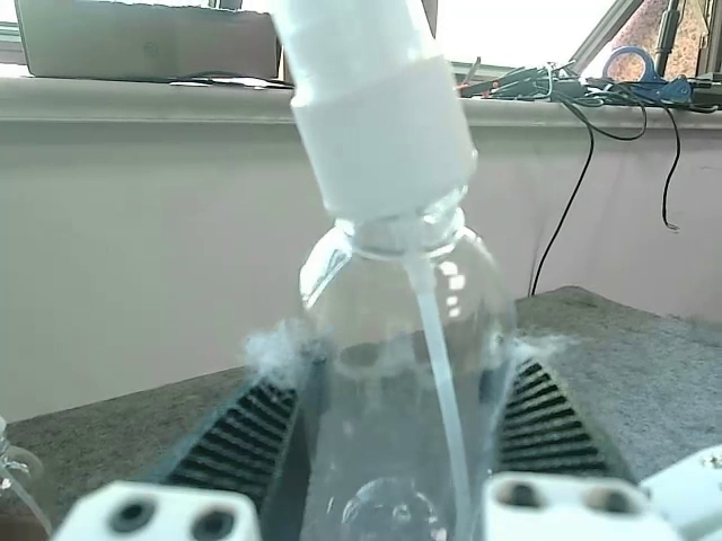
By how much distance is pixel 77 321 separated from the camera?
0.419 metres

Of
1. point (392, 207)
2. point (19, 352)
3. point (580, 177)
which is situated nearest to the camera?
point (392, 207)

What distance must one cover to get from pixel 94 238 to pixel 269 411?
1.189 ft

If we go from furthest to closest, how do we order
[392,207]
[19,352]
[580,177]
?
1. [580,177]
2. [19,352]
3. [392,207]

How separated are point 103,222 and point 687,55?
3.035 ft

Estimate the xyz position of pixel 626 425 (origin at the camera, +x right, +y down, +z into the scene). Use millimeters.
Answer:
(207, 122, 400)

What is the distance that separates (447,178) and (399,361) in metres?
0.039

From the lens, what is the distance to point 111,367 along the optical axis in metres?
0.447

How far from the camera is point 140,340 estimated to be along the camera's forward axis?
452 millimetres

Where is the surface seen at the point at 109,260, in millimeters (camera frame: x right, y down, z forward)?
(-205, -7, 418)

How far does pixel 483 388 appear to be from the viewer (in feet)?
0.339

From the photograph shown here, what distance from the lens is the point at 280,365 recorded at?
0.111 meters

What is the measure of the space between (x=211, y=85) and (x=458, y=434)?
36.2cm

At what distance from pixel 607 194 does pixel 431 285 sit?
0.733 metres

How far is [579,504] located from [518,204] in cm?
62.4

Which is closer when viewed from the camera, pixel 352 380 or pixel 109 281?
pixel 352 380

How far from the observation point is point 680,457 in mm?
361

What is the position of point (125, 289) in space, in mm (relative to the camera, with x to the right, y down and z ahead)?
(-199, 17, 431)

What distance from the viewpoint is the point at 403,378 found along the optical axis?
10.6 cm

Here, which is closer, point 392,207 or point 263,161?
point 392,207

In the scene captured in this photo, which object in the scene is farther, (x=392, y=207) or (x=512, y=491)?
(x=392, y=207)

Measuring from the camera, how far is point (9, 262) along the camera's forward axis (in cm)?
38.0

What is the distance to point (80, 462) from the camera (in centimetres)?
36.3
